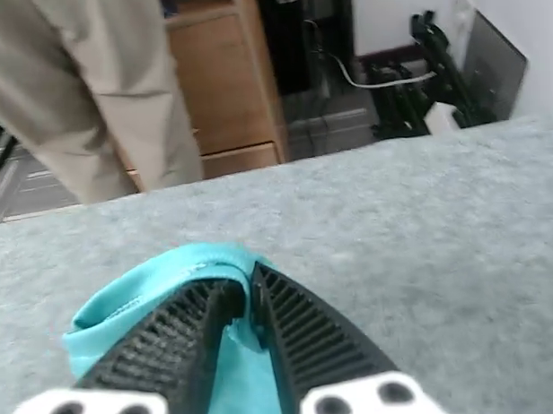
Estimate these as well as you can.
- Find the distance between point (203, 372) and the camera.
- About 9.6 cm.
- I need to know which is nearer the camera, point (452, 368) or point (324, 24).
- Point (452, 368) is closer to the camera.
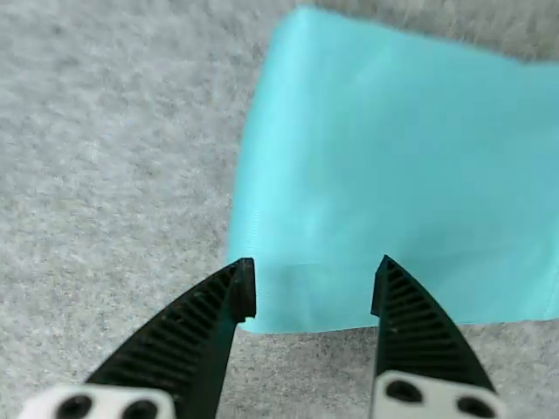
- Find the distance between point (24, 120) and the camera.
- About 18.4 cm.
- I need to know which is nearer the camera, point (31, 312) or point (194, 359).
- Point (194, 359) is closer to the camera.
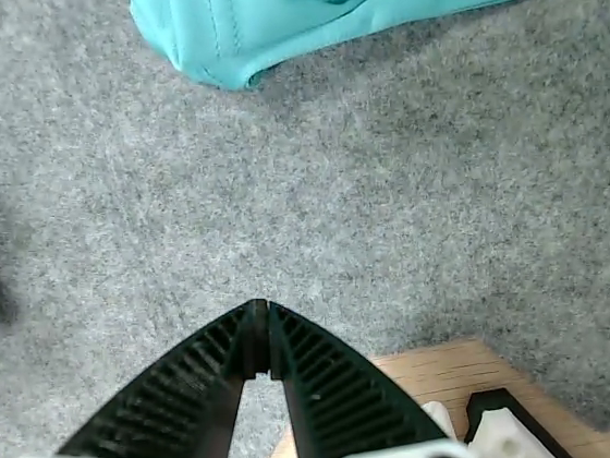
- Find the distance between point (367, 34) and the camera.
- About 17.6 cm.
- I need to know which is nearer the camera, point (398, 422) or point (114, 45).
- Point (398, 422) is closer to the camera.
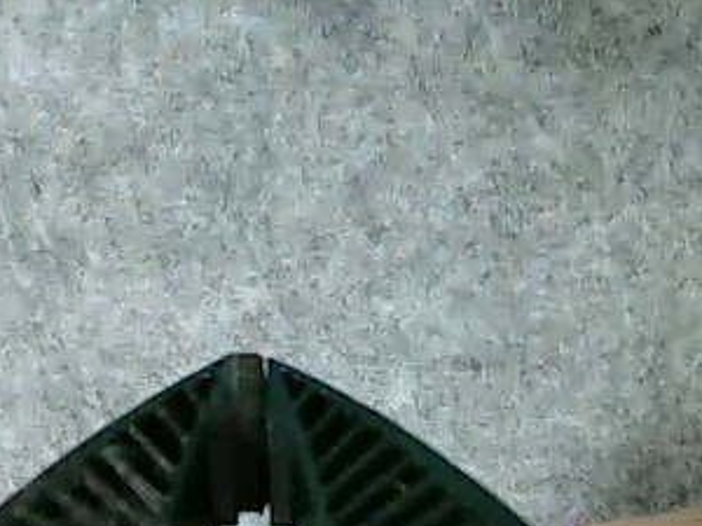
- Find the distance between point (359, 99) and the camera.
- About 19.1 cm.
